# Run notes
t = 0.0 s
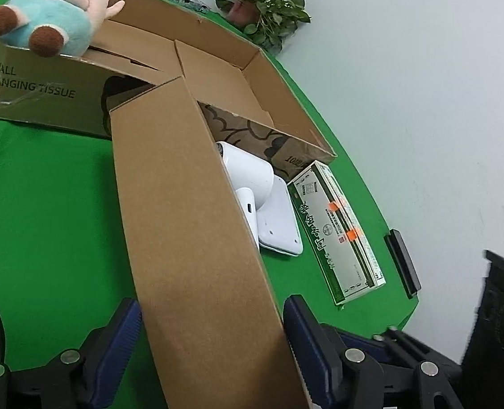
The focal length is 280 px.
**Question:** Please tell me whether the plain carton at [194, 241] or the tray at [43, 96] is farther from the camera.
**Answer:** The tray, by depth.

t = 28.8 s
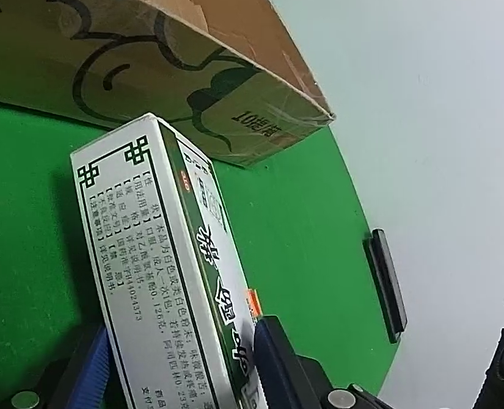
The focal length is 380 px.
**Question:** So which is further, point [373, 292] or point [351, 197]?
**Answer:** The more distant is point [351, 197].

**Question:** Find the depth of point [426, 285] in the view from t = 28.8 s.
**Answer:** Point [426, 285] in the view from t = 28.8 s sits about 594 millimetres away.

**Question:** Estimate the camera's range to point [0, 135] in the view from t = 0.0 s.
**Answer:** Maybe 151 millimetres.

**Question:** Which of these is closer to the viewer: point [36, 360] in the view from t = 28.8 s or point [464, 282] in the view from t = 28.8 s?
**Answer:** Point [36, 360] in the view from t = 28.8 s sits closer.

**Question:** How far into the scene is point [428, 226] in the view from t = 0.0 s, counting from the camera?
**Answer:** 629 millimetres or so.

